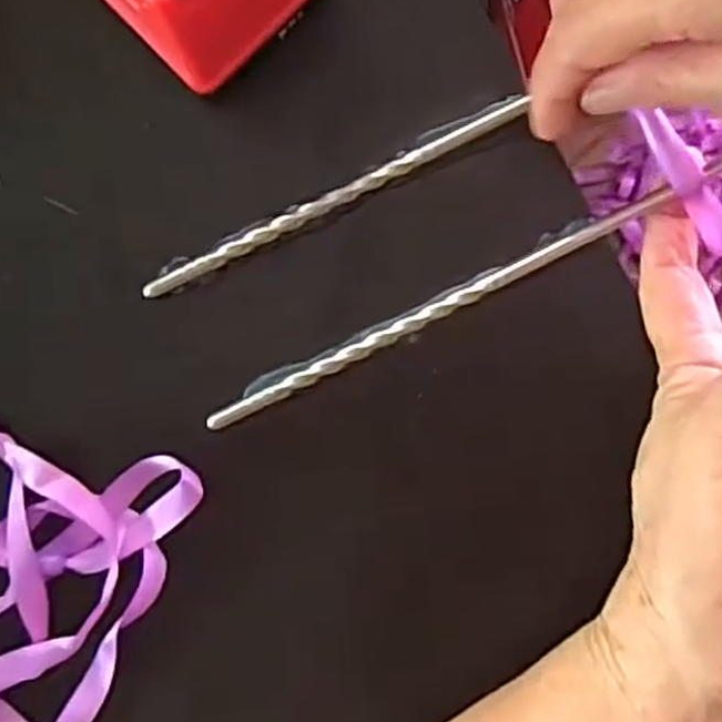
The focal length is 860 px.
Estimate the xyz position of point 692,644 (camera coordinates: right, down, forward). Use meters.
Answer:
(0.083, 0.069, 0.229)

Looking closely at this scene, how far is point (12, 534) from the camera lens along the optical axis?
29.3 centimetres

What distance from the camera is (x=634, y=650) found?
239 mm

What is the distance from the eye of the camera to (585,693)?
243 millimetres

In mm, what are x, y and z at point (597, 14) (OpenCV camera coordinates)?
(62, -91, 216)

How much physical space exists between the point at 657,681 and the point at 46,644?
190mm

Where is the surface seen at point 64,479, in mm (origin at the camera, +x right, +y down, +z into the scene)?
(-99, 37, 292)

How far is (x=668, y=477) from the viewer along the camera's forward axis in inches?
9.28

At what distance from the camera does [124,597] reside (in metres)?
0.292

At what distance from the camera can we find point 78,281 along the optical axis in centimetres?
37.1

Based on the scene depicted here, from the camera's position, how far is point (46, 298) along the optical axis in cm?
36.8

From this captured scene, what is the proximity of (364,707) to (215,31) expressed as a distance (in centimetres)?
22.1

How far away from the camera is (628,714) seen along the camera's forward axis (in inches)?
9.29

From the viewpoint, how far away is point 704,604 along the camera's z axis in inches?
8.84
